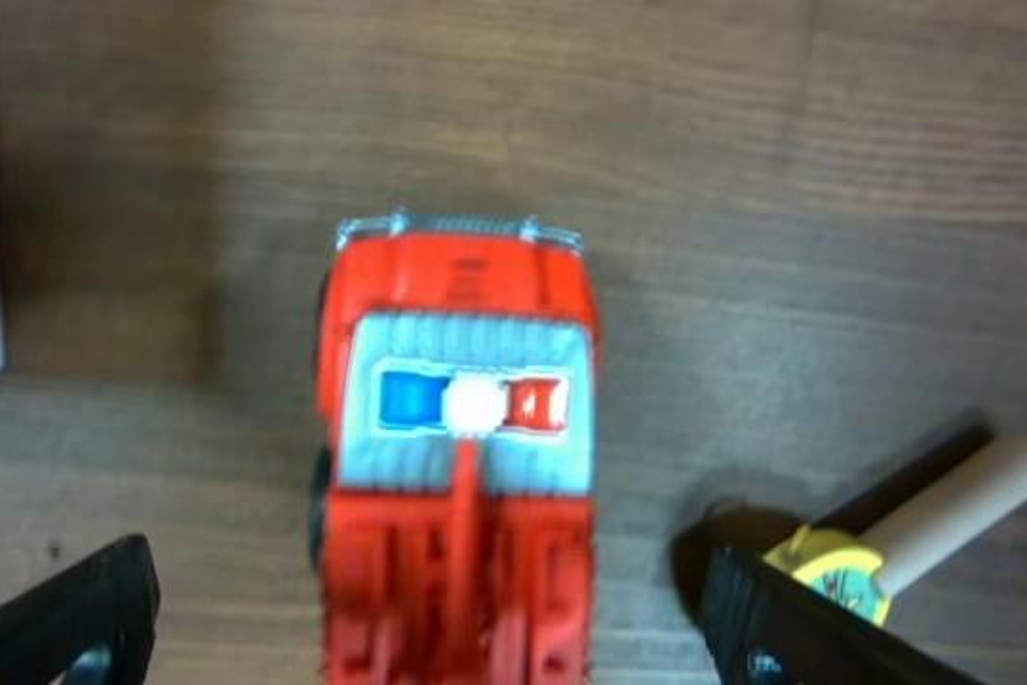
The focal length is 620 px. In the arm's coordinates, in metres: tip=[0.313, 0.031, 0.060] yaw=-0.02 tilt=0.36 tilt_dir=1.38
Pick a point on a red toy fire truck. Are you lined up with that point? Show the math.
Red toy fire truck: pixel (457, 478)
Spot straight below the gripper: (439, 567)
Error right in the image ≈ 0.003 m
Error up in the image ≈ 0.013 m
Image right, in the arm's axes = (cos(yaw), sin(yaw)) = (cos(-0.02), sin(-0.02)) = (1.000, -0.020)
Image up, in the arm's axes = (-sin(yaw), cos(yaw)) = (0.020, 1.000)
Move = error right · image right + error up · image up = 0.003 · (1.000, -0.020) + 0.013 · (0.020, 1.000) = (0.003, 0.013) m
New position = tip + move = (0.313, 0.031) + (0.003, 0.013) = (0.316, 0.044) m
Length of the move = √(0.003² + 0.013²) = 0.013 m
Lined up (within 0.02 m)? 0.013 < 0.02, so yes
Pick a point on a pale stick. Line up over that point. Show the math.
Pale stick: pixel (913, 533)
Spot straight below the gripper: (439, 567)
Error right in the image ≈ 0.127 m
Error up in the image ≈ -0.019 m, ignoring height (the point only appears above the landing spot because of the viewpoint)
Image right, in the arm's axes = (cos(yaw), sin(yaw)) = (cos(-0.02), sin(-0.02)) = (1.000, -0.020)
Image up, in the arm's axes = (-sin(yaw), cos(yaw)) = (0.020, 1.000)
Move = error right · image right + error up · image up = 0.127 · (1.000, -0.020) + (-0.019) · (0.020, 1.000) = (0.127, -0.022) m
New position = tip + move = (0.313, 0.031) + (0.127, -0.022) = (0.440, 0.009) m
Length of the move = √(0.127² + (-0.022)²) = 0.129 m
Lined up to begin with (within 0.02 m)? 0.129 ≥ 0.02, so no
